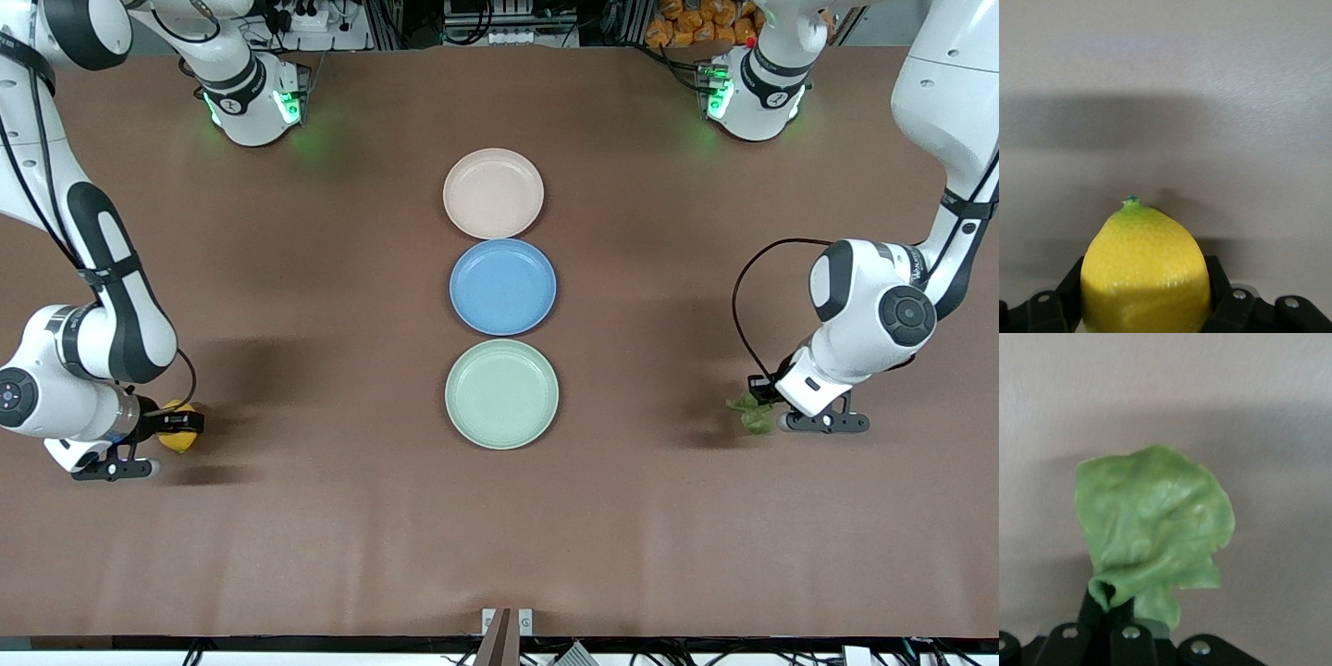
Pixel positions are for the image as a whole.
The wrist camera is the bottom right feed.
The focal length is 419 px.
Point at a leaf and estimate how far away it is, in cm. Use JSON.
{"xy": [1154, 530], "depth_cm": 13.1}
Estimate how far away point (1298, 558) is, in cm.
20.4
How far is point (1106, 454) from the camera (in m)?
0.192
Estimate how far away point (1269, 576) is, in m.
0.204
